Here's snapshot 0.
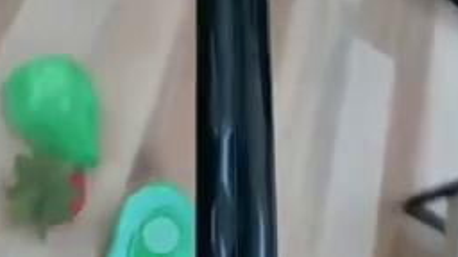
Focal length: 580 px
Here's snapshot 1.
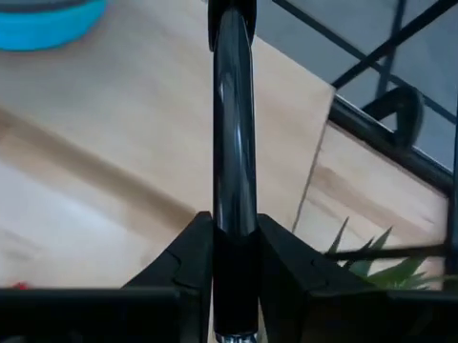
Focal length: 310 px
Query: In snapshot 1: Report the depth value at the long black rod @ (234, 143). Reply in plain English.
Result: Close to 99 mm.
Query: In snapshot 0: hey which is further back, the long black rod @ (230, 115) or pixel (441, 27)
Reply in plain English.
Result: Pixel (441, 27) is farther.
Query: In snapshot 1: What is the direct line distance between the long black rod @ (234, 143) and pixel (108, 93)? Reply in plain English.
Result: I'd say 178 mm.
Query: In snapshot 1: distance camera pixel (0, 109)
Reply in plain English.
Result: Looks like 206 mm.
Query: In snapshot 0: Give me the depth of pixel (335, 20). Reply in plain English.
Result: Somewhere near 459 mm.
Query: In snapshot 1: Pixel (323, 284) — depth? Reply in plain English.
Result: Its depth is about 62 mm.
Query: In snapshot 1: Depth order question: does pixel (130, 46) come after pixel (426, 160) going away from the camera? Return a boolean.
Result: False
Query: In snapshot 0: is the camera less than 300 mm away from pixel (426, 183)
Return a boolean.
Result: False
